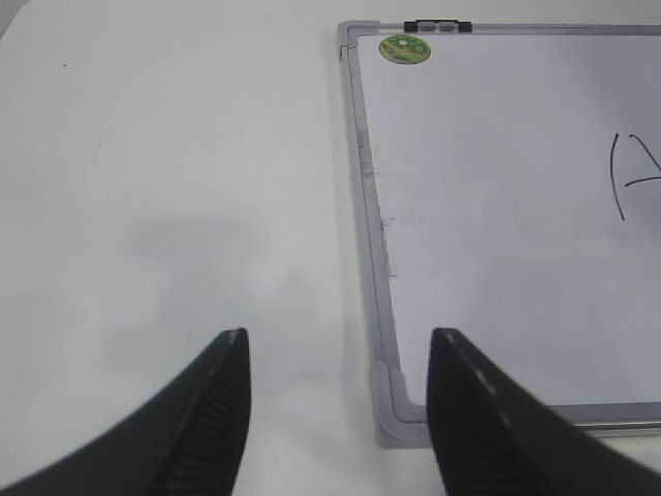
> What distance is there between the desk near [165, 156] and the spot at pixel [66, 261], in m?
around 0.122 metres
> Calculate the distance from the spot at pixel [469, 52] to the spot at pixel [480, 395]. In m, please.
around 0.512 metres
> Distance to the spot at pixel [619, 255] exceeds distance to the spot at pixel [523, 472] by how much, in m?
around 0.314 metres
